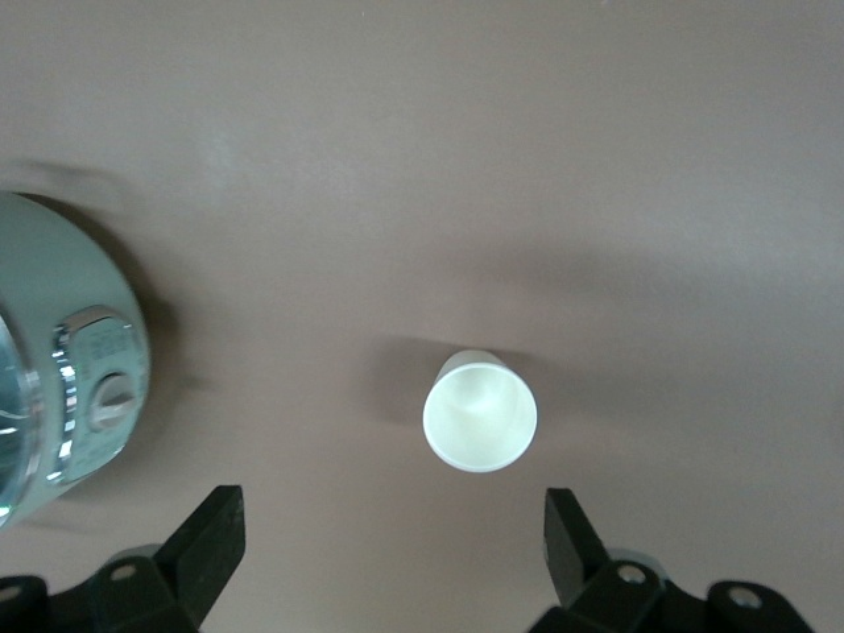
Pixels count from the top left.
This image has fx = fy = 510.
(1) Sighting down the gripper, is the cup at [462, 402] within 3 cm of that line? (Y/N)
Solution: N
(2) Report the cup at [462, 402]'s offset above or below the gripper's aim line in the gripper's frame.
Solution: It's 0.021 m down in the gripper's frame.
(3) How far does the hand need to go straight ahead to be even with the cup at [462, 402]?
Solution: I'd say 0.235 m.
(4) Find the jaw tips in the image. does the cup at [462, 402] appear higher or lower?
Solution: The cup at [462, 402] is higher in the image.
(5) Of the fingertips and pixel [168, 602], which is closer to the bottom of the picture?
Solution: Pixel [168, 602] is nearer the bottom of the picture than the fingertips.
